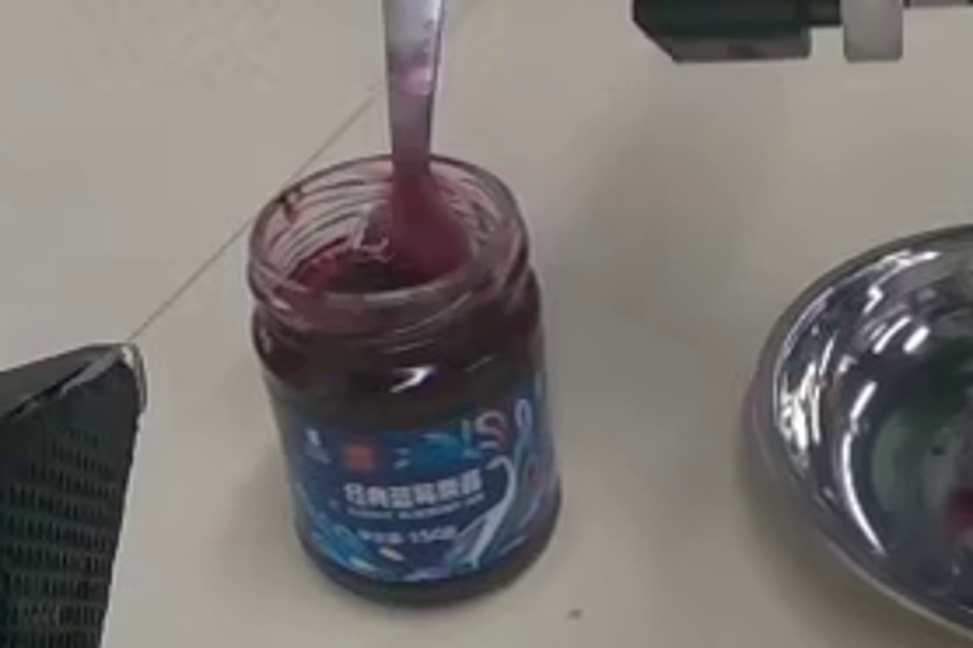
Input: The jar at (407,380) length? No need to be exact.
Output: 9 cm
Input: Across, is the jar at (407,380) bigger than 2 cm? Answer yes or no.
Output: yes
